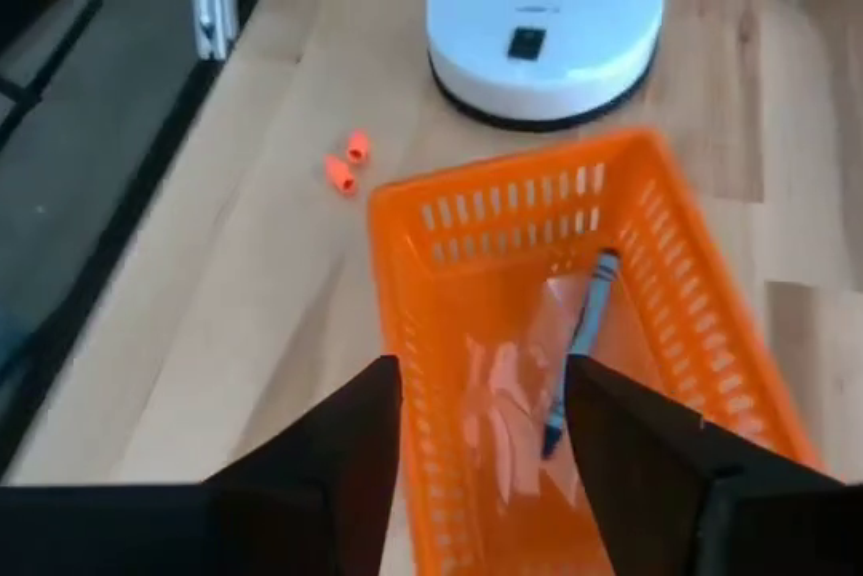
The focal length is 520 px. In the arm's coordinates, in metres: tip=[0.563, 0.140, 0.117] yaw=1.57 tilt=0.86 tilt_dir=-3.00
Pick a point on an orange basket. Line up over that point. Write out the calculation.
Orange basket: pixel (493, 226)
Where the gripper would land: (511, 461)
Gap right in the image ≈ -0.001 m
Gap up in the image ≈ 0.092 m
Image right, in the arm's axes = (cos(yaw), sin(yaw)) = (cos(1.57), sin(1.57)) = (0.001, 1.000)
Image up, in the arm's axes = (-sin(yaw), cos(yaw)) = (-1.000, 0.001)
Move = gap right × image right + gap up × image up = -0.001 × (0.001, 1.000) + 0.092 × (-1.000, 0.001) = (-0.092, -0.001) m
Target = tip + move = (0.563, 0.140) + (-0.092, -0.001) = (0.471, 0.139) m
Length of the move = √((-0.092)² + (-0.001)²) = 0.092 m
Lined up already (within 0.02 m)? 0.092 ≥ 0.02, so no
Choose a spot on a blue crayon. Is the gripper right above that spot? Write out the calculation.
Blue crayon: pixel (603, 274)
Where the gripper would land: (511, 461)
Gap right in the image ≈ 0.044 m
Gap up in the image ≈ 0.075 m
Image right, in the arm's axes = (cos(yaw), sin(yaw)) = (cos(1.57), sin(1.57)) = (0.001, 1.000)
Image up, in the arm's axes = (-sin(yaw), cos(yaw)) = (-1.000, 0.001)
Move = gap right × image right + gap up × image up = 0.044 × (0.001, 1.000) + 0.075 × (-1.000, 0.001) = (-0.075, 0.044) m
Target = tip + move = (0.563, 0.140) + (-0.075, 0.044) = (0.488, 0.184) m
Length of the move = √((-0.075)² + 0.044²) = 0.087 m
Lined up (within 0.02 m)? 0.087 ≥ 0.02, so no
